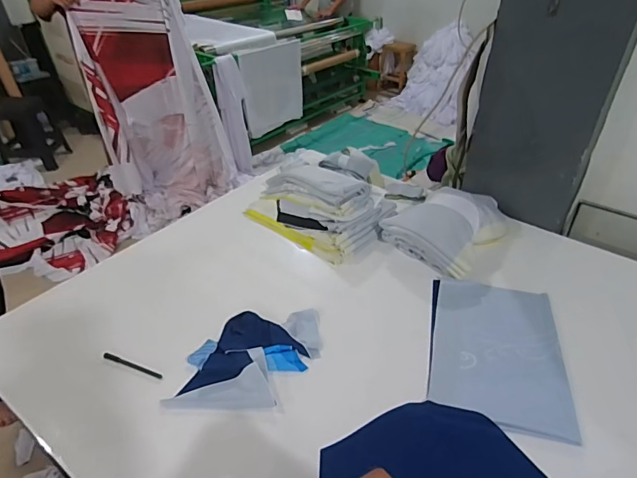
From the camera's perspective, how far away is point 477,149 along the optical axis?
1.311 meters

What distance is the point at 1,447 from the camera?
5.546ft

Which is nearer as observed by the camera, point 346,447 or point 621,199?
point 346,447

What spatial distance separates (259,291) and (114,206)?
1973 millimetres

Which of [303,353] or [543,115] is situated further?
[543,115]

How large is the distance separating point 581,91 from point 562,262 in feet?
1.702

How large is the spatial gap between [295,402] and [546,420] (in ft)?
1.578

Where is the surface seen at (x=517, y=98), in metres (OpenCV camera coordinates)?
(0.568, -0.401, 1.156)

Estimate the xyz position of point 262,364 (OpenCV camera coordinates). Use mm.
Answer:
(-113, 259, 877)

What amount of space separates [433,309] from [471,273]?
0.192m

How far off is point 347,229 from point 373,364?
0.414m

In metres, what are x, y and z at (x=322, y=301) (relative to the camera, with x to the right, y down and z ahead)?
(0.012, 0.156, 1.046)

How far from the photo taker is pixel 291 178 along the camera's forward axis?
133.1cm

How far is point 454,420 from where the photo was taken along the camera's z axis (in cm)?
78.6

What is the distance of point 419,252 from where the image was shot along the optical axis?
113.3cm

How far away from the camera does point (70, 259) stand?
259.1 cm

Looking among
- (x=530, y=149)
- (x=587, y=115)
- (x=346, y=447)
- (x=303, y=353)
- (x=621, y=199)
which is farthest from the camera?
(x=621, y=199)

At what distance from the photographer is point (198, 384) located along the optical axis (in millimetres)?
868

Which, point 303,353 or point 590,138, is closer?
point 303,353

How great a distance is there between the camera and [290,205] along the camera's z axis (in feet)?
4.251

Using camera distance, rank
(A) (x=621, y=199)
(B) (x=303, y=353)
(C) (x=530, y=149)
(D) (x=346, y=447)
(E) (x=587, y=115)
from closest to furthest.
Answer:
(D) (x=346, y=447), (B) (x=303, y=353), (E) (x=587, y=115), (C) (x=530, y=149), (A) (x=621, y=199)

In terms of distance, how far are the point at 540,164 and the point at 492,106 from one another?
0.223 m

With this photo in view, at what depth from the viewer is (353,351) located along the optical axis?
920 mm
